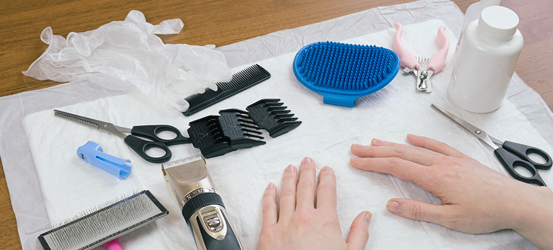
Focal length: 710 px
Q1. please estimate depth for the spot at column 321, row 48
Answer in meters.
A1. 0.893 m

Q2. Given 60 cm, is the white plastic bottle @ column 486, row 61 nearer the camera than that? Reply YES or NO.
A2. NO

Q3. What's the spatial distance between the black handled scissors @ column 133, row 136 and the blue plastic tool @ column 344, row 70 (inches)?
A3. 10.3 in

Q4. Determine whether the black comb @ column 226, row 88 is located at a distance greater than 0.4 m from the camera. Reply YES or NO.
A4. YES

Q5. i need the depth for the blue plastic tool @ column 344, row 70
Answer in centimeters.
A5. 85.8 cm

